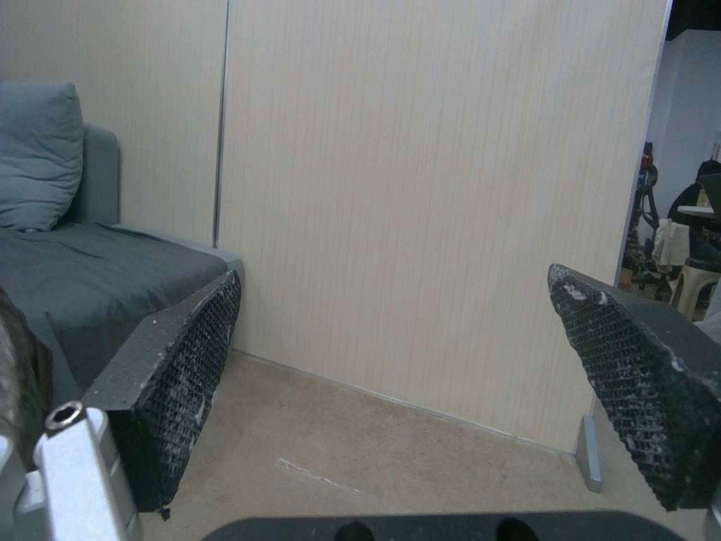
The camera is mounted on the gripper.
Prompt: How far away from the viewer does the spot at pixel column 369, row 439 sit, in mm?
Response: 1063 millimeters.

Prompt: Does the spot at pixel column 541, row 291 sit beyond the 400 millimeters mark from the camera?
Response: Yes.

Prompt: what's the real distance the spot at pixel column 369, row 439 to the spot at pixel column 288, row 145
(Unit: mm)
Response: 738 millimeters.

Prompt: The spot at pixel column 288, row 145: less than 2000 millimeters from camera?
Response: Yes.

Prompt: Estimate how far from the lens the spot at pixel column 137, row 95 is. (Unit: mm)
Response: 1312 millimeters.

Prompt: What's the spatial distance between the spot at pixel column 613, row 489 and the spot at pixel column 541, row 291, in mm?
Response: 483 millimeters.

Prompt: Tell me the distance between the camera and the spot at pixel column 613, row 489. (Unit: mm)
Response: 1066 millimeters.

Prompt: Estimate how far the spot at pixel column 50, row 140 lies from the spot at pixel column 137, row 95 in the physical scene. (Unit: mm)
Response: 286 millimeters.

